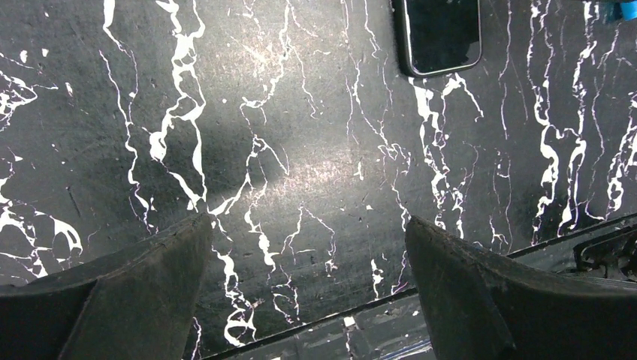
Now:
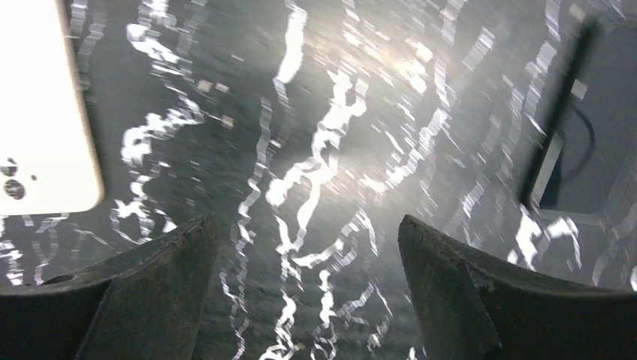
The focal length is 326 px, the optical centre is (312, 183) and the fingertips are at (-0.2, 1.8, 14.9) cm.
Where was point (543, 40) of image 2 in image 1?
out of view
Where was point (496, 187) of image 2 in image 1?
[374, 64]
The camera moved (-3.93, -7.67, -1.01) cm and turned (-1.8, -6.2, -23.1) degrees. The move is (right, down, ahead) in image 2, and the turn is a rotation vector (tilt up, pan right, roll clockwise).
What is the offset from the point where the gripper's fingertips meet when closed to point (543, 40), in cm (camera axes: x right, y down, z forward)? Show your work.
In image 1: out of view, so can't triangulate
Depth: about 23.0 cm
Right of the camera: about 16.6 cm
Down from the camera: about -10.2 cm
From the fingertips = (right, down, depth) - fingertips = (16.6, -10.2, 23.0) - (-0.2, 1.8, 14.9) = (16.8, -12.0, 8.1) cm
Between the fingers? no
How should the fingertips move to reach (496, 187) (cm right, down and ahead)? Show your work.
In image 1: (374, 64)
Lens distortion: small
Corrected for the turn = (374, 64) rotated by (1.8, 6.2, 23.1) degrees = (458, 91)
Parallax in y = 91 - 187 = -96 px
Pixels from centre = 91 - 183 = -92 px
Depth = (focal length * move down - pixels from centre * move ahead) / parallax = (326 * (-7.67) - (-92) * (-1.01)) / (-96) = (-2500.42 - 92.92) / (-96) = -2593.34 / (-96) = 27.0 cm
Right of the camera: about 15.4 cm
Down from the camera: about 0.3 cm
From the fingertips = (right, down, depth) - fingertips = (15.4, 0.3, 27.0) - (-0.2, 1.8, 14.9) = (15.6, -1.5, 12.1) cm
Between the fingers? no
